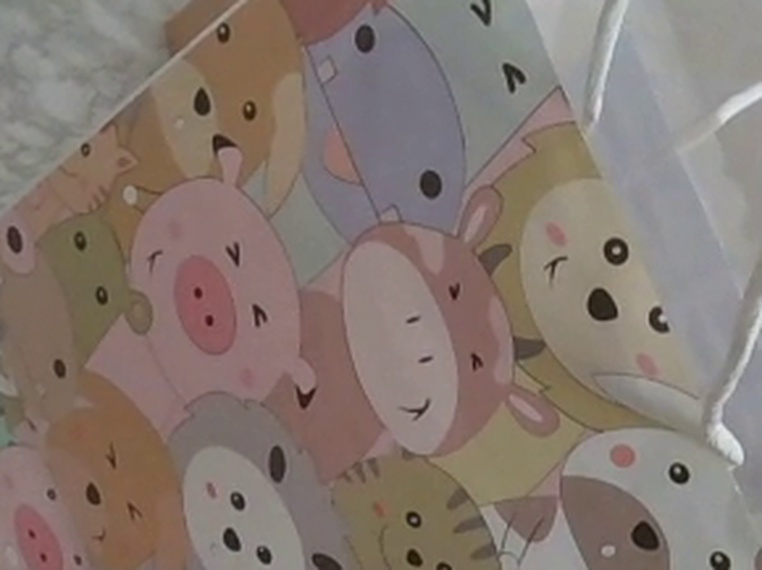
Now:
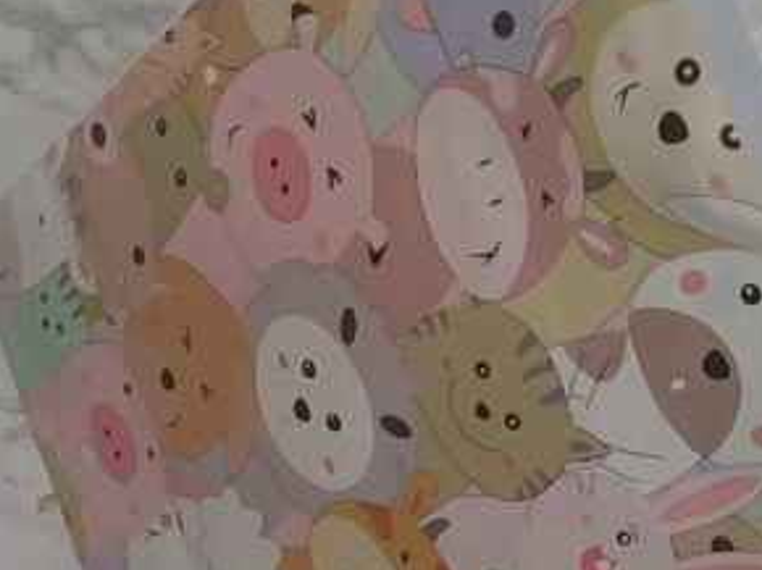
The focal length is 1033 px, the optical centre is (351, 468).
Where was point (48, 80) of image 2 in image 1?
out of view
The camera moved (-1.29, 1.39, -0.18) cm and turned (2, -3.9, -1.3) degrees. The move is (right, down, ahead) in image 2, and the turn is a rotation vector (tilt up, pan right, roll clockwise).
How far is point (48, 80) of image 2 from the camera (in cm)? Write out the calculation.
Same point in image 1: out of view, so can't triangulate
Depth ≈ 44.8 cm
